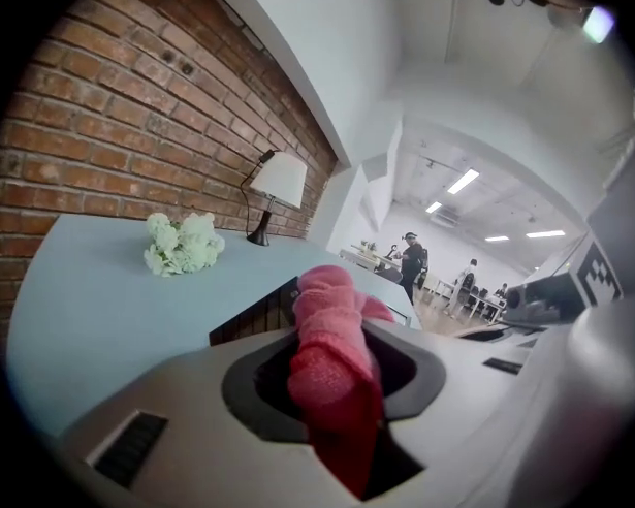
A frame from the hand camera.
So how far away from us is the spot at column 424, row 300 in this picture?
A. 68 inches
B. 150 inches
B
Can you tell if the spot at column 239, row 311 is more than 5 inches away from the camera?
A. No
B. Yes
B
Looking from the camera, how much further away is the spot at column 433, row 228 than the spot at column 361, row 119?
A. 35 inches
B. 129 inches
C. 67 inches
B
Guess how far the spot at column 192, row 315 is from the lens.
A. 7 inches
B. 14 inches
A
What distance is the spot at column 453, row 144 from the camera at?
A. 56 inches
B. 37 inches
B
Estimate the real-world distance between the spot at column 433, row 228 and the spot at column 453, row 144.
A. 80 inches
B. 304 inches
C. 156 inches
C
